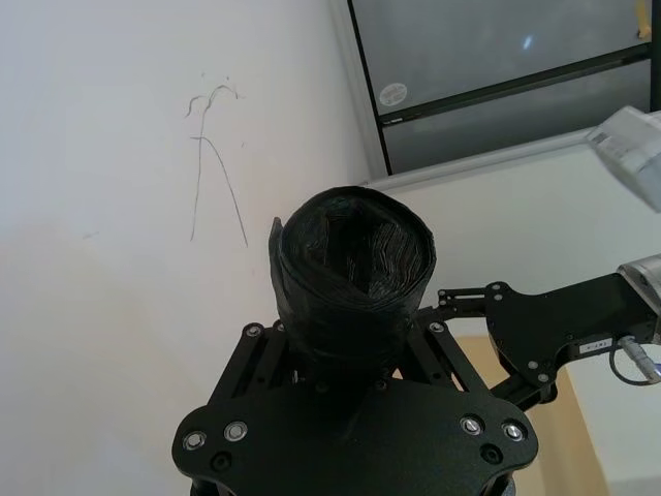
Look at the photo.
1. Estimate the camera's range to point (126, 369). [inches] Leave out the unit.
8.7
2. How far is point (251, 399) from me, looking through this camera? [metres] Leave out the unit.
0.116
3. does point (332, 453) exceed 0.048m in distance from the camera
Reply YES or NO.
YES
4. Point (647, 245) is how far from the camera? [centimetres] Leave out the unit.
77.7
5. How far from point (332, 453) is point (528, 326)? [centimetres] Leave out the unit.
23.1
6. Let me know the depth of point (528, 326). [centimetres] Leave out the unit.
28.3
